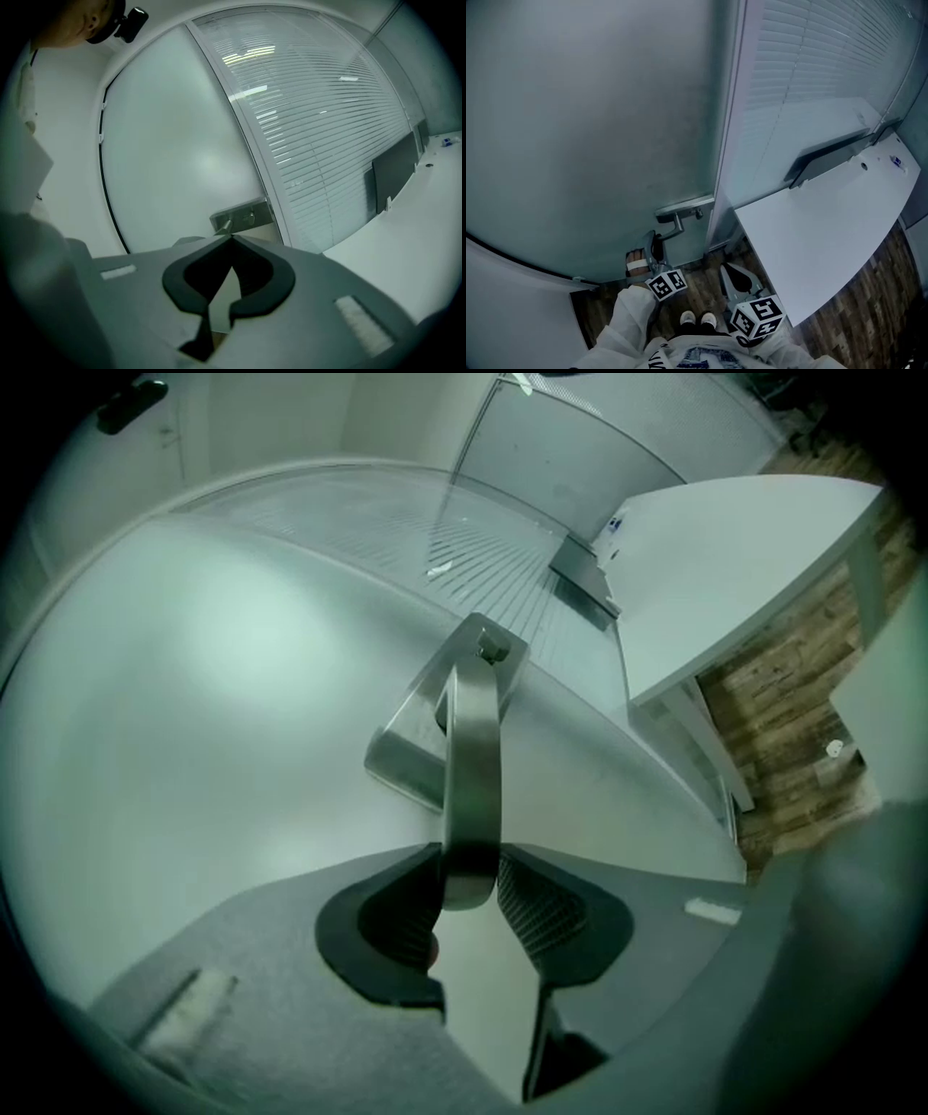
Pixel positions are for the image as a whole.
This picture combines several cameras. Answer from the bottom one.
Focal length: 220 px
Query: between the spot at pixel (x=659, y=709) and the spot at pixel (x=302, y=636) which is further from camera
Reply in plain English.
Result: Comparing the spot at pixel (x=659, y=709) with the spot at pixel (x=302, y=636), the object at greater depth is the spot at pixel (x=659, y=709).
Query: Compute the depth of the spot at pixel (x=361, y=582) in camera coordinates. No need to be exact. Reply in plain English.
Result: In this image, the depth of the spot at pixel (x=361, y=582) is roughly 0.26 m.
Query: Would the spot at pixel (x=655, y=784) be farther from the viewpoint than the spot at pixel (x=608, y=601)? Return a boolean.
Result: false
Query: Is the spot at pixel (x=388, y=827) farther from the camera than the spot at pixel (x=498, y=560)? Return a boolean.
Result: false
